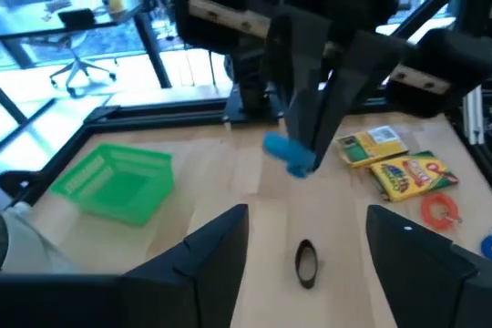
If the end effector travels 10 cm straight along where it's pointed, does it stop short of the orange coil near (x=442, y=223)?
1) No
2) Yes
2
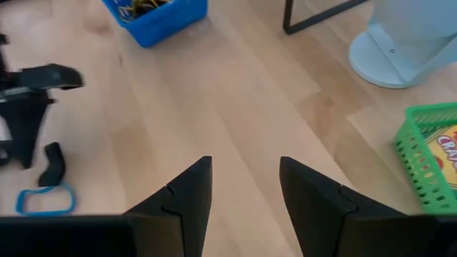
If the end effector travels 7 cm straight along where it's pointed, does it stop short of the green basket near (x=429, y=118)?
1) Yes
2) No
1
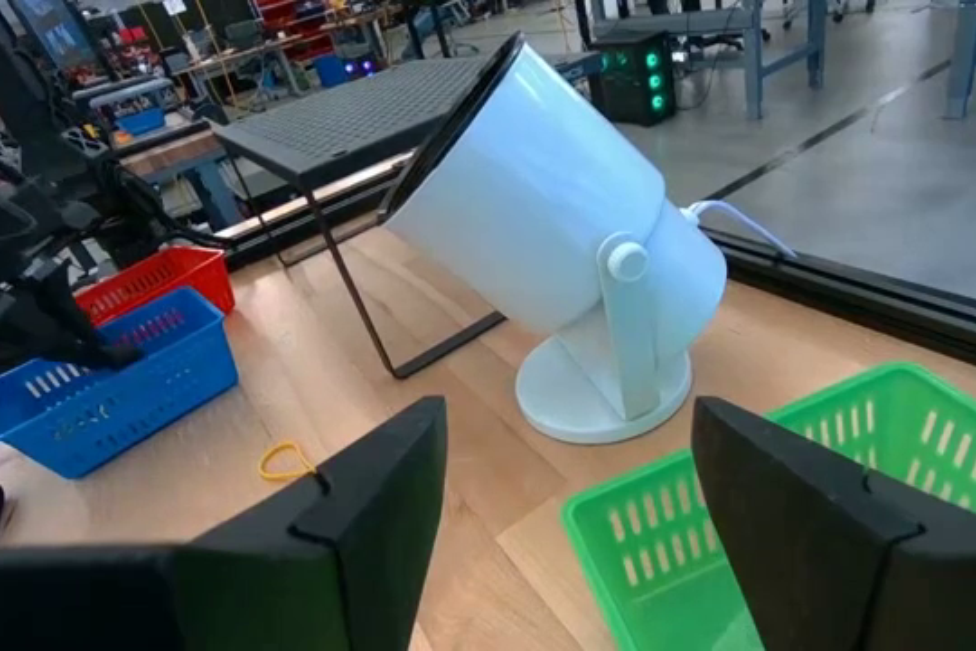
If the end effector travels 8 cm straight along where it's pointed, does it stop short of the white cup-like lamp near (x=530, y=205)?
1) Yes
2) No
1
